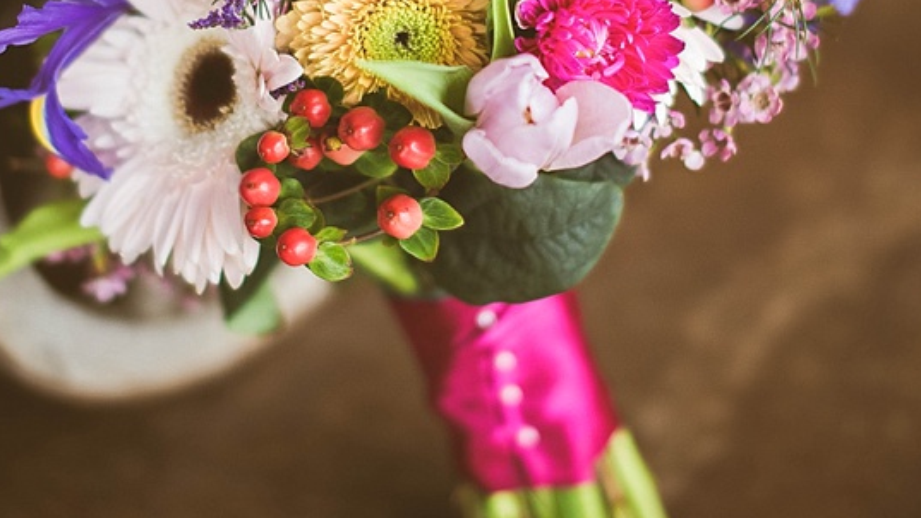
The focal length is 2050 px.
Estimate depth: the bridal bouquet. Answer in mm. No need to be exact.
Around 536 mm.
Depth-wise, the white gerbera daisy at pixel (172, 114) or the surface at (801, 196): which comes first?
Should be the white gerbera daisy at pixel (172, 114).
In this picture, how far from the camera is the surface at (105, 64) in mm? No need to be exact.
568 mm, roughly.
Distance of the pink satin ribbon wrap from the lens in mm? No need to be exact.
It's about 649 mm away.
